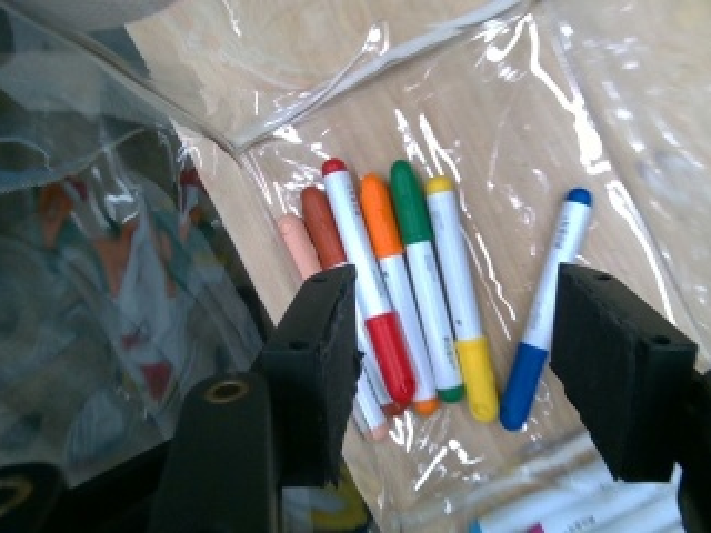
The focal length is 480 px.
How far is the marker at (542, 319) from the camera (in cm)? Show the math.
Physical size ≈ 13.3 cm
Opposite edges: (509, 427), (582, 189)
Size in the image = √((582 - 509)² + (427 - 189)²) = 249 px
Depth = focal length × physical size / size in the image = 480 × 13.3 / 249 = 25.6 cm
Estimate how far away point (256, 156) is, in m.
0.280
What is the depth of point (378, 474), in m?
0.273
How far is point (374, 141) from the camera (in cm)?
27.8
